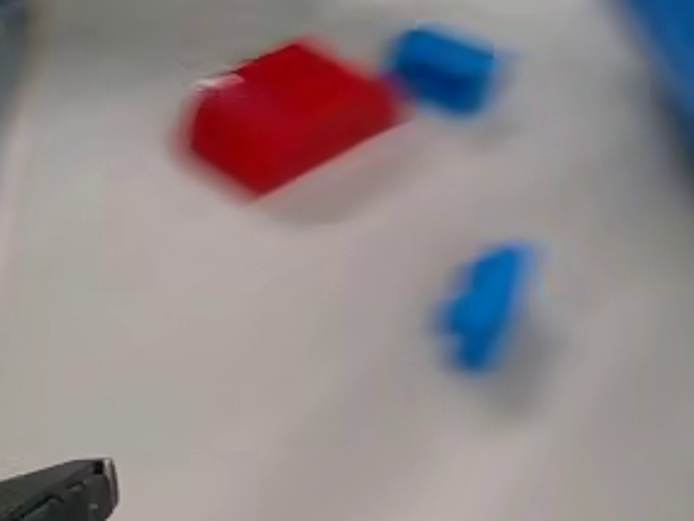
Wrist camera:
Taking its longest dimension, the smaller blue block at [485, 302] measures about 3.1 cm.
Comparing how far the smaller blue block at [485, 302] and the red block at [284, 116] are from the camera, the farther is the red block.
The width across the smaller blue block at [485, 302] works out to 1.7 cm.
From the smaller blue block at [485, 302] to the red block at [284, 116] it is 8.4 cm.
